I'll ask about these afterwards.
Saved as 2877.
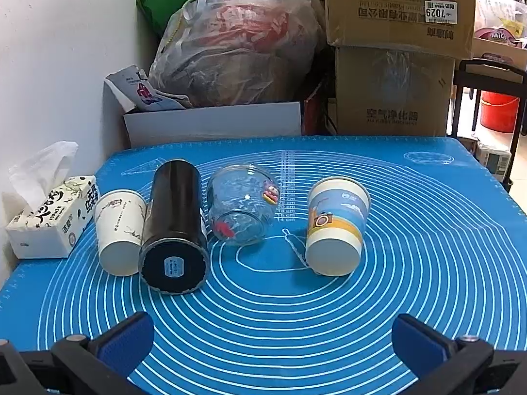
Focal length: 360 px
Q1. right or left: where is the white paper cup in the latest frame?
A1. left

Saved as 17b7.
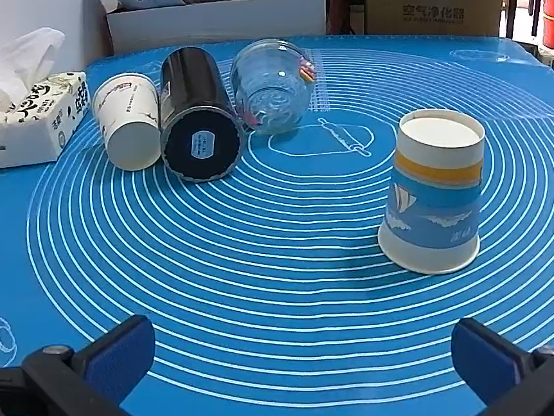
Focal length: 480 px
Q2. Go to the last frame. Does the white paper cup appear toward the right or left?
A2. right

